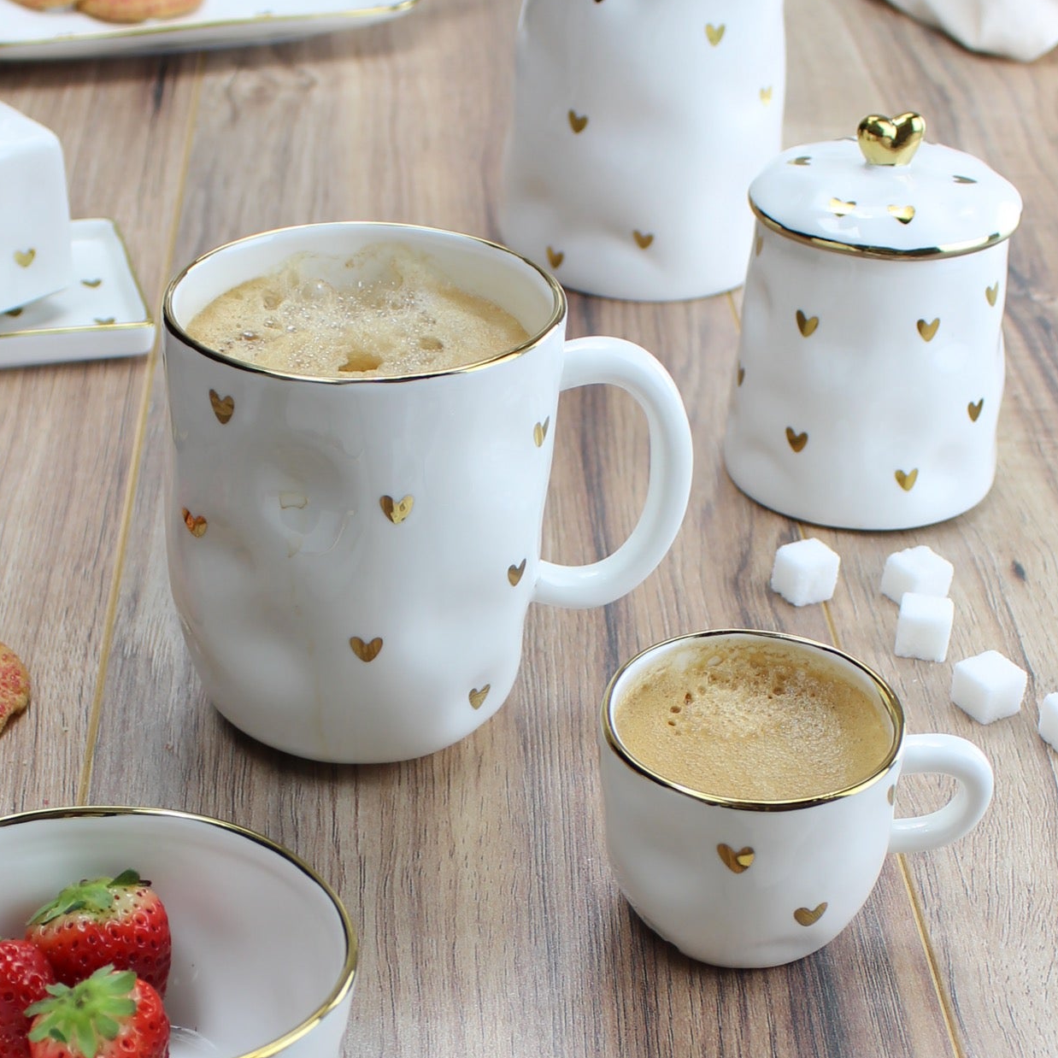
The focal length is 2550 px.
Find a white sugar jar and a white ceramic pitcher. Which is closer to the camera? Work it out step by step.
White sugar jar: at (873, 331), depth ≈ 71.5 cm
White ceramic pitcher: at (647, 52), depth ≈ 81.8 cm
Compare the depths: 71.5 < 81.8
Closer: white sugar jar
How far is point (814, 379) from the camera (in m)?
0.728
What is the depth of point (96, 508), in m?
0.752
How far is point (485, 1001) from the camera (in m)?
0.592
